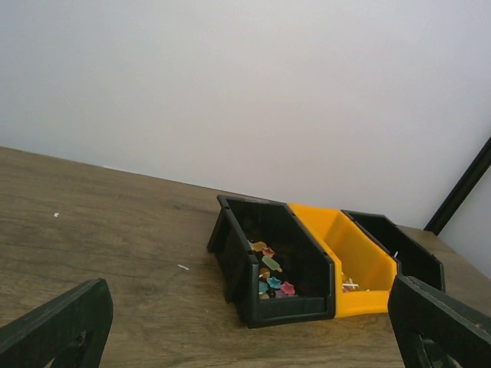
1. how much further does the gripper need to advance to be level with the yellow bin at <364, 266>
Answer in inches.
11.9
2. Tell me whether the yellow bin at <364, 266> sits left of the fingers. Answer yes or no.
No.
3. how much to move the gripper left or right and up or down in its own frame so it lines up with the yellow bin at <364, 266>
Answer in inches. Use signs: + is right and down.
[7.1, 9.4]
